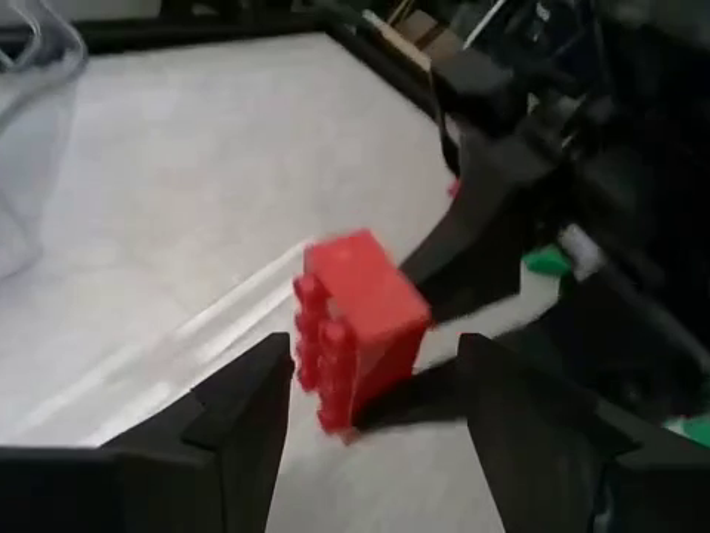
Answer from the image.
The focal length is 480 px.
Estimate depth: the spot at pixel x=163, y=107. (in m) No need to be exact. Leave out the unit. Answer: 0.34
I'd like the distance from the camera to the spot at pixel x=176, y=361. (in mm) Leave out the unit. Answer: 227
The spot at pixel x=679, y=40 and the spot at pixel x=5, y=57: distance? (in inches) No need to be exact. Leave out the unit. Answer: 14
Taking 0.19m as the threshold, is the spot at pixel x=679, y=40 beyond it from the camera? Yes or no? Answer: No
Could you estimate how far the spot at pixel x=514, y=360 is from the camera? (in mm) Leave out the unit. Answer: 87
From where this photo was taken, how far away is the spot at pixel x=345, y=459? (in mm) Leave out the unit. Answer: 238
